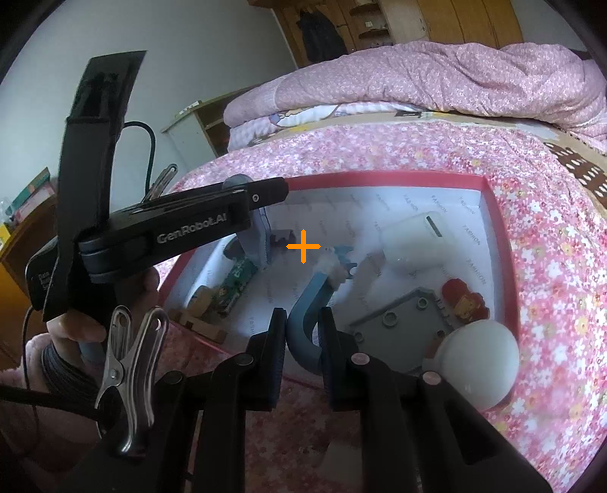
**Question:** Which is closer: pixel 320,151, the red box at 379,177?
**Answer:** red box at 379,177

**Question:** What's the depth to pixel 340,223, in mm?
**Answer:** 211

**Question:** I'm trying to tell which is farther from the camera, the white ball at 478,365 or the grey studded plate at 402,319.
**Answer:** grey studded plate

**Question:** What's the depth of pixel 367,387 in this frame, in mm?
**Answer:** 64

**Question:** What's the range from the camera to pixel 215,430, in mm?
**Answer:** 46

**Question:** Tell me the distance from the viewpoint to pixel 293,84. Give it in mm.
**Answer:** 631

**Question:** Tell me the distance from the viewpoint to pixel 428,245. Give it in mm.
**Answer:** 142

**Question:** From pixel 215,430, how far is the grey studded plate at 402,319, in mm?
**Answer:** 122

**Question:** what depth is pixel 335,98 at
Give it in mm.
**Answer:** 588

